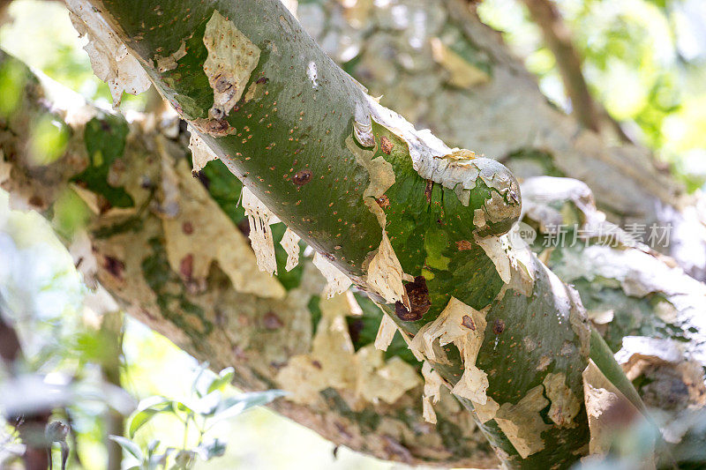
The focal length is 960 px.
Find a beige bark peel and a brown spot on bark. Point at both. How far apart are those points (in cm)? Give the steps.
Beige bark peel: pixel (228, 63), depth: about 63.9 cm
Brown spot on bark: pixel (415, 301), depth: about 74.4 cm
Difference in the image plane: about 21.2 cm
Depth difference = 74.4 - 63.9 = 10.5 cm
Total distance = sqrt(difference in the image plane^2 + depth difference^2) = sqrt(21.2^2 + 10.5^2) = 23.7 cm
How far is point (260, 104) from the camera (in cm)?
65.8
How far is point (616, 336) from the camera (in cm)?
96.4
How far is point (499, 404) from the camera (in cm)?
80.3
